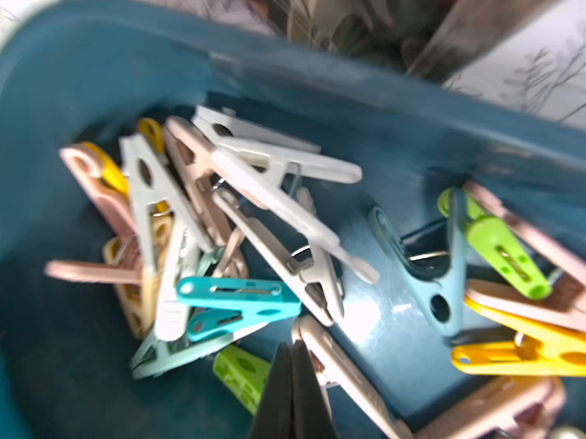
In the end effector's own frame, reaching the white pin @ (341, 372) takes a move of 2cm right, 3cm down and 1cm forward.
